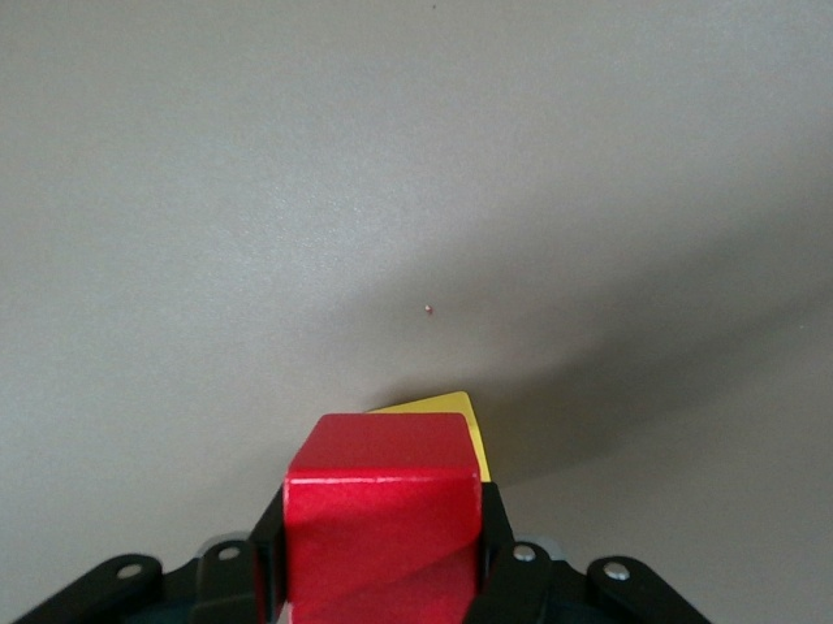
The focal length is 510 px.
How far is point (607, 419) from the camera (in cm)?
22.0
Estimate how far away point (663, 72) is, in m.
0.201
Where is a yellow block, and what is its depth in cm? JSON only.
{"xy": [458, 403], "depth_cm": 21.4}
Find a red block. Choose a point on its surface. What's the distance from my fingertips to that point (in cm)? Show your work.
Where the fingertips would meet: pixel (388, 508), depth ≈ 16.4 cm
Red block: pixel (380, 486), depth ≈ 12.4 cm
Ahead = object depth - fingertip depth = 12.4 - 16.4 = -4.0 cm
Right of the fingertips ≈ 0.1 cm
Down from the fingertips ≈ -2.1 cm
Straight-line distance = √(ahead² + right² + down²) = √((-4.0)² + 0.1² + (-2.1)²) = 4.5 cm
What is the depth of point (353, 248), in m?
0.211
